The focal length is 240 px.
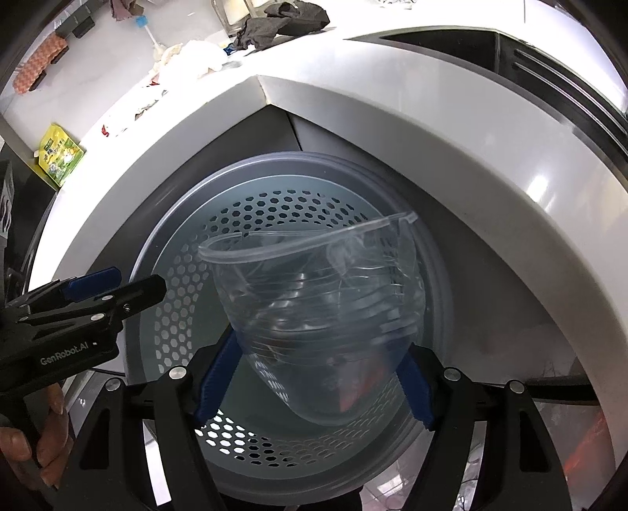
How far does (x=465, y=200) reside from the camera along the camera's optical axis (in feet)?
0.274

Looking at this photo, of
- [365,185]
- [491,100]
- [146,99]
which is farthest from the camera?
[146,99]

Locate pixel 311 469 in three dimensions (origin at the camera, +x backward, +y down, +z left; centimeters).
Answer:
(-11.6, 13.0, 0.2)

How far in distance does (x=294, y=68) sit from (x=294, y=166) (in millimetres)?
82

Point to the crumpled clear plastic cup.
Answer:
(314, 307)

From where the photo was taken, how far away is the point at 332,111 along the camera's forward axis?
0.394ft

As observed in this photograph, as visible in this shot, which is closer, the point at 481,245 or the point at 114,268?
the point at 481,245

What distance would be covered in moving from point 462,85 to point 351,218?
0.139 m

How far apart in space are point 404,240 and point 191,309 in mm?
234

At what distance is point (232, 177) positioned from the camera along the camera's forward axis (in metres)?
0.196

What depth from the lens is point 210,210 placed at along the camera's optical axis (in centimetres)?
21.6

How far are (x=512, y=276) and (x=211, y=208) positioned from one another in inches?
9.51

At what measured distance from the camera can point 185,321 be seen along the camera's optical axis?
9.44 inches

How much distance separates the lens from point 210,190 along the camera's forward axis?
0.658 ft

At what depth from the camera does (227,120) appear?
171mm

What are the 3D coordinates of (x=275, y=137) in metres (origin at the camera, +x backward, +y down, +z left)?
(-0.227, -0.138, 0.042)

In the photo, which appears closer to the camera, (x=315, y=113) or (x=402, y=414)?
(x=402, y=414)

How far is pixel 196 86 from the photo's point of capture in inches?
7.50
